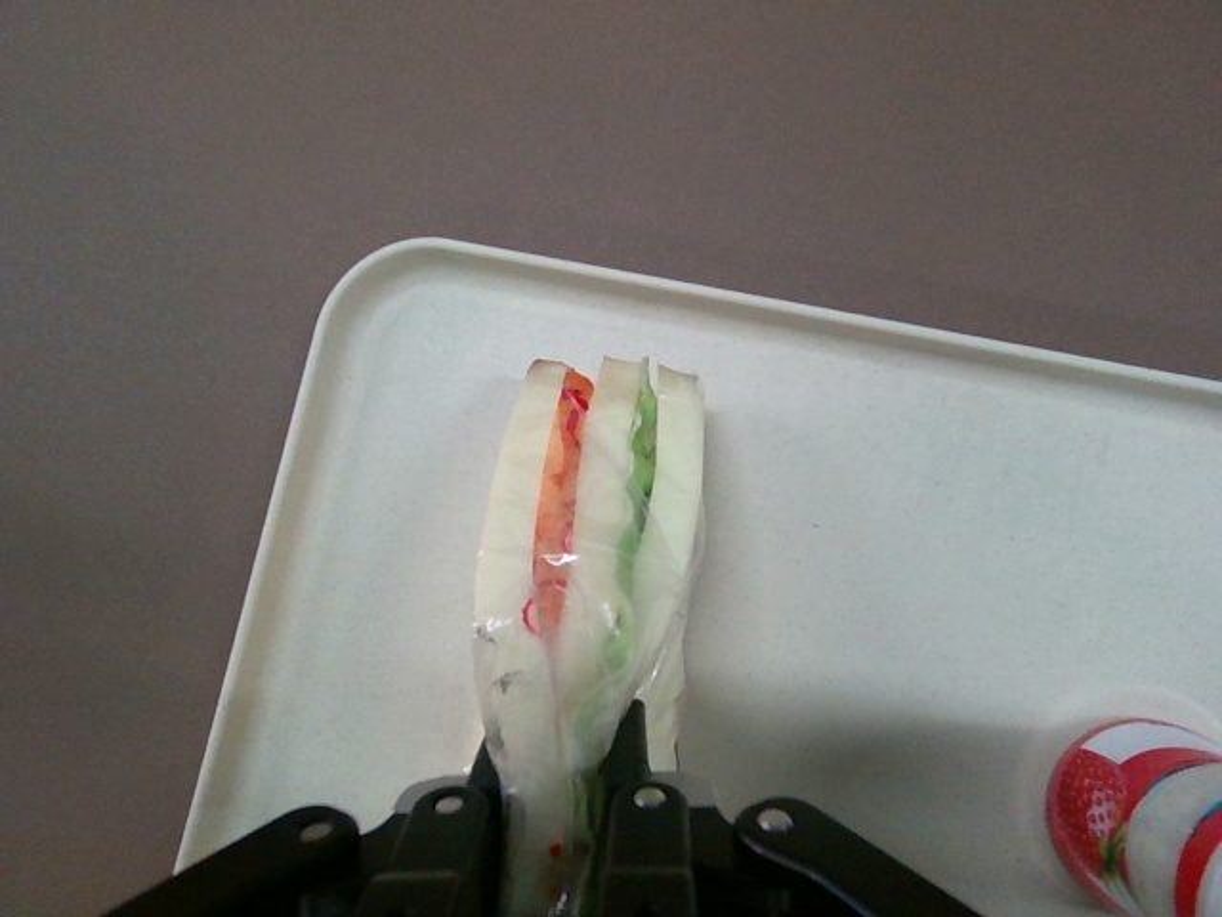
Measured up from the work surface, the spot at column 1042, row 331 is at 0.0 centimetres.
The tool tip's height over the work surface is 5.5 centimetres.
